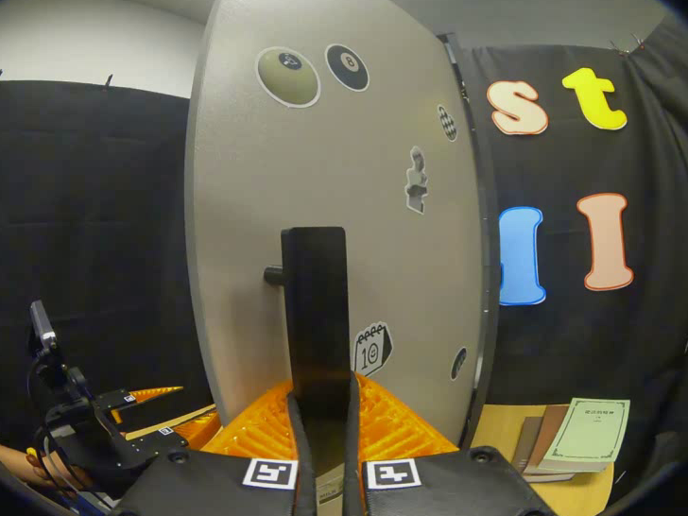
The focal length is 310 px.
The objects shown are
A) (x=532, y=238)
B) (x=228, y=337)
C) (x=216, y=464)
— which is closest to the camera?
(x=216, y=464)

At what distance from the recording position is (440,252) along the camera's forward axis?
0.868 ft

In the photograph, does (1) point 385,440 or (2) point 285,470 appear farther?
(1) point 385,440

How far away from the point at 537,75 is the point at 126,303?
5.340 ft

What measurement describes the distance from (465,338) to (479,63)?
1.054m

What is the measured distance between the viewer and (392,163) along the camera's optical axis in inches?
8.21

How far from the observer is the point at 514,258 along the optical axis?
727 mm

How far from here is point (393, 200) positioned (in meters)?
0.207

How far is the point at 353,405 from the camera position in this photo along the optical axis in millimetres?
111

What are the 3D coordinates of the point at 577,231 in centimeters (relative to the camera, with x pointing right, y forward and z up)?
(64.1, 64.3, 7.7)

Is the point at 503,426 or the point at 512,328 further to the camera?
the point at 512,328

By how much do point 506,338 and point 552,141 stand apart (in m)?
0.664

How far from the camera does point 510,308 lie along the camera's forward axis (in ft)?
2.363

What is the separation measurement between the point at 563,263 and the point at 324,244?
813mm

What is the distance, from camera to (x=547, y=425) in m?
0.455

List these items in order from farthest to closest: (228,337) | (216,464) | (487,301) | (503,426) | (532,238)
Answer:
1. (532,238)
2. (503,426)
3. (487,301)
4. (228,337)
5. (216,464)

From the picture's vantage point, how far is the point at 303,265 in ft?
0.360

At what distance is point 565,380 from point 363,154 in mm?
878

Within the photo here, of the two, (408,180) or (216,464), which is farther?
(408,180)

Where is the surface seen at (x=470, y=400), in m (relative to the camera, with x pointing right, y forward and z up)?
(0.184, 0.367, -0.233)

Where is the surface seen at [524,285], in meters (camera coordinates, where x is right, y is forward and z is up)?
(0.487, 0.708, -0.088)

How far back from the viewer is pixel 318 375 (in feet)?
0.379
